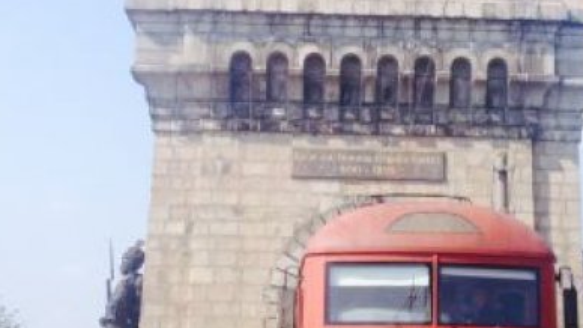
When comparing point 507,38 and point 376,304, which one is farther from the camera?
point 507,38

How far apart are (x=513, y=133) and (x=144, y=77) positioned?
869 centimetres

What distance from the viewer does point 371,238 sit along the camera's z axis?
42.4ft

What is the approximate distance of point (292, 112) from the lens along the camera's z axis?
2910cm

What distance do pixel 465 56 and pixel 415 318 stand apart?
1746 centimetres

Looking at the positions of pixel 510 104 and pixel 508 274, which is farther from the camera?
pixel 510 104

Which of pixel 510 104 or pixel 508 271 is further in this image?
pixel 510 104

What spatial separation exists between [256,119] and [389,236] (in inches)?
649

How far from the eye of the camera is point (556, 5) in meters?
29.4

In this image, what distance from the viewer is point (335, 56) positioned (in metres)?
29.1

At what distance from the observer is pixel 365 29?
29.2m

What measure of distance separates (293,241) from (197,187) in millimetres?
2565

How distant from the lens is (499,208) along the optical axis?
27.9m

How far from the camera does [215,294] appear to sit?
1108 inches

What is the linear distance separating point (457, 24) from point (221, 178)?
659cm

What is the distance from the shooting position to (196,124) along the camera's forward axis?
1150 inches

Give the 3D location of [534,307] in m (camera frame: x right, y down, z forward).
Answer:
(2.51, 1.48, 12.65)

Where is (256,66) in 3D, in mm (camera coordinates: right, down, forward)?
(-803, -2249, 29126)

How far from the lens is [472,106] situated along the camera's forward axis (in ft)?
95.4

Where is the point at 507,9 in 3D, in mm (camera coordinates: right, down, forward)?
(5102, -3653, 29190)

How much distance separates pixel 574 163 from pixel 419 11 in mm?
5164
